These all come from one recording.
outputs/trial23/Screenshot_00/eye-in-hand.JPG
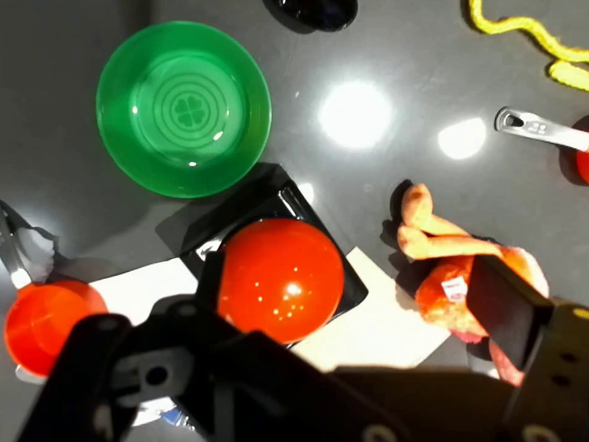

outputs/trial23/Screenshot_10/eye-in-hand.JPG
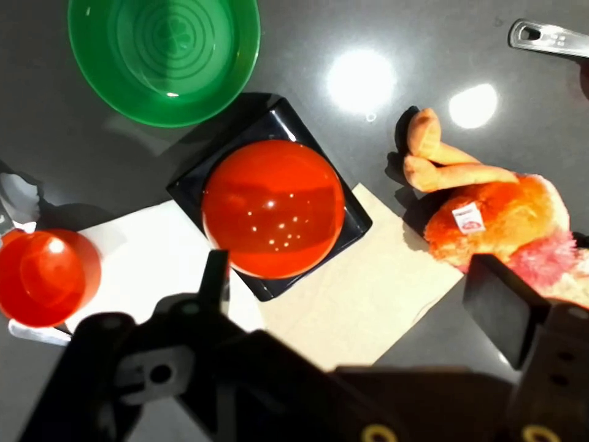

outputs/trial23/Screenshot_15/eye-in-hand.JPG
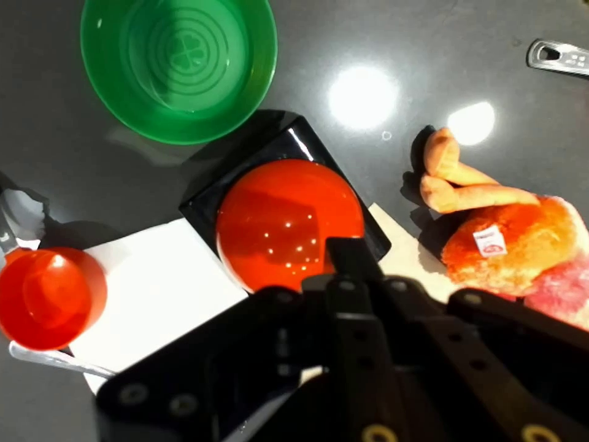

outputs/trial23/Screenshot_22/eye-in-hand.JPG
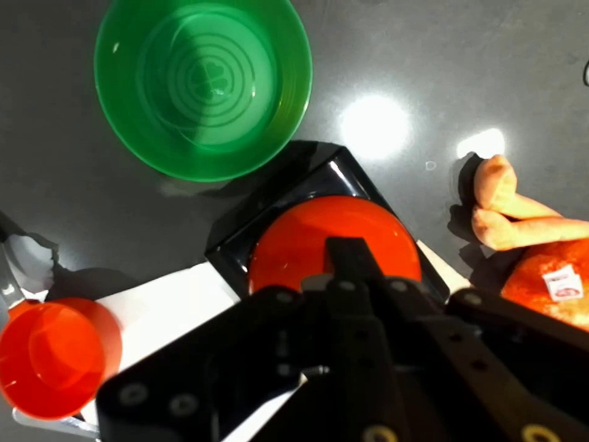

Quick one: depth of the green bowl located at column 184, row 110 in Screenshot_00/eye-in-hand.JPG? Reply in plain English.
Looking through the camera, the green bowl located at column 184, row 110 in Screenshot_00/eye-in-hand.JPG is about 13.7 in away.
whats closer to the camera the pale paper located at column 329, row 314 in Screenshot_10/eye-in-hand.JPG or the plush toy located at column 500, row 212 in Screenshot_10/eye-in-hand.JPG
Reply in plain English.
For the pale paper located at column 329, row 314 in Screenshot_10/eye-in-hand.JPG versus the plush toy located at column 500, row 212 in Screenshot_10/eye-in-hand.JPG, closer to the camera is the plush toy.
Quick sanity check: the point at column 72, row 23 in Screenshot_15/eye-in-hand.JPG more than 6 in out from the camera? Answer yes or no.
Yes
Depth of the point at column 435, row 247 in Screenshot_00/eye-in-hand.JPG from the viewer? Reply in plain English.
The z-distance from the camera to the point at column 435, row 247 in Screenshot_00/eye-in-hand.JPG is 14.7 in.
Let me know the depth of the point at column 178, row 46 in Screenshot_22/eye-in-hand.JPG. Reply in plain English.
The distance from the camera to the point at column 178, row 46 in Screenshot_22/eye-in-hand.JPG is 11.1 in.
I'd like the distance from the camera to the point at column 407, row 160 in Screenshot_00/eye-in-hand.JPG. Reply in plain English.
The distance from the camera to the point at column 407, row 160 in Screenshot_00/eye-in-hand.JPG is 15.2 in.
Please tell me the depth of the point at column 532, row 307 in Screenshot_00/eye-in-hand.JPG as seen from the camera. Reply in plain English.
The camera is separated from the point at column 532, row 307 in Screenshot_00/eye-in-hand.JPG by 5.1 in.
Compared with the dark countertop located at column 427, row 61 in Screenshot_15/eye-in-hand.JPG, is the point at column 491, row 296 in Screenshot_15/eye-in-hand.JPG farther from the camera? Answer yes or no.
No
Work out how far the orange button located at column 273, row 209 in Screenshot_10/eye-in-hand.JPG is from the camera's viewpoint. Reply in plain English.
The distance from the camera to the orange button located at column 273, row 209 in Screenshot_10/eye-in-hand.JPG is 10.1 in.
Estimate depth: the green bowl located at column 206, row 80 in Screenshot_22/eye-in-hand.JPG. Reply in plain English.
The distance from the camera to the green bowl located at column 206, row 80 in Screenshot_22/eye-in-hand.JPG is 11.3 in.
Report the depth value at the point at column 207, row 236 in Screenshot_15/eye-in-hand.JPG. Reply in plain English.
The camera's distance to the point at column 207, row 236 in Screenshot_15/eye-in-hand.JPG comes out to 11.1 in.
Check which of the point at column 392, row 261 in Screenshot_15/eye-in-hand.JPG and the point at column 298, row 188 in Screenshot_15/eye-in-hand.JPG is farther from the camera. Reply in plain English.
Of the point at column 392, row 261 in Screenshot_15/eye-in-hand.JPG and the point at column 298, row 188 in Screenshot_15/eye-in-hand.JPG, the one farther from the camera is the point at column 392, row 261 in Screenshot_15/eye-in-hand.JPG.
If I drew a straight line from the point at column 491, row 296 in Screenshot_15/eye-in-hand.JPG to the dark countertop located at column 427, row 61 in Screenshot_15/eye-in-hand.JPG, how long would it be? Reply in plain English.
The segment joining the point at column 491, row 296 in Screenshot_15/eye-in-hand.JPG and the dark countertop located at column 427, row 61 in Screenshot_15/eye-in-hand.JPG has a length of 10.3 in.
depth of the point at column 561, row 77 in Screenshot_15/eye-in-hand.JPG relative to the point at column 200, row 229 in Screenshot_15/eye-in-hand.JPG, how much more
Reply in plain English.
From the camera, the point at column 561, row 77 in Screenshot_15/eye-in-hand.JPG is more distant than the point at column 200, row 229 in Screenshot_15/eye-in-hand.JPG by 2.9 in.
